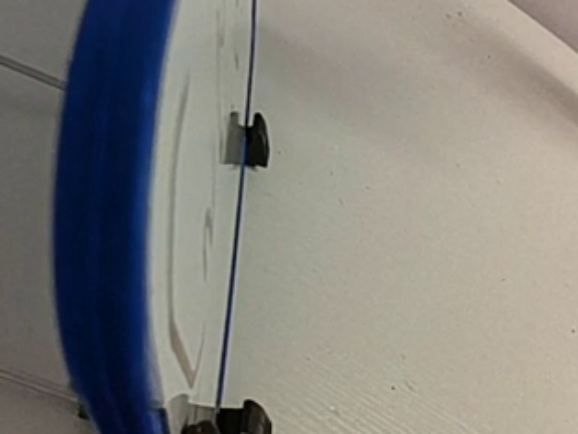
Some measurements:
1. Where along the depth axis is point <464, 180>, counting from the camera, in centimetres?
around 43 centimetres
